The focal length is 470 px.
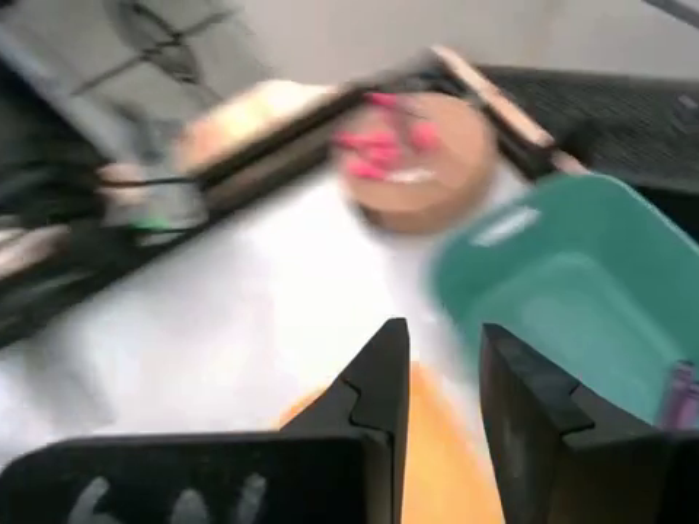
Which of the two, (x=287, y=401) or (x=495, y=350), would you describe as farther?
(x=287, y=401)

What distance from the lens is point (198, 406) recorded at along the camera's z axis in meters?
0.395

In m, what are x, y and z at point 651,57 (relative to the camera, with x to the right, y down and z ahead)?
(1.064, -0.723, 1.547)

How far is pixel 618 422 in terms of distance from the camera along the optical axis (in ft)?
0.192

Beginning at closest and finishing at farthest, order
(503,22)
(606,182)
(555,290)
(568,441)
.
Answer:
(568,441)
(606,182)
(555,290)
(503,22)

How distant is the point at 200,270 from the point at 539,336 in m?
0.314

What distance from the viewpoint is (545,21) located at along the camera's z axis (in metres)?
1.797

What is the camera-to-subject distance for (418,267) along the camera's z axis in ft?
1.303

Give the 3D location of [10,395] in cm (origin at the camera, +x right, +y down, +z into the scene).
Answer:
(-30.5, 12.1, 46.1)

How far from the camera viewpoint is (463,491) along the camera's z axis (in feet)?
0.981

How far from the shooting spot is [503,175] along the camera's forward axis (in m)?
0.418

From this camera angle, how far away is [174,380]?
415 millimetres

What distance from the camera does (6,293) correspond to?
1.570 feet

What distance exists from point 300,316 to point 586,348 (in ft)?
0.746

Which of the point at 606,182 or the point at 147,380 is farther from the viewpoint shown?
the point at 147,380

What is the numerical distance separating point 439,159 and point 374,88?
148mm

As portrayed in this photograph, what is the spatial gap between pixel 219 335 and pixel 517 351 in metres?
0.372
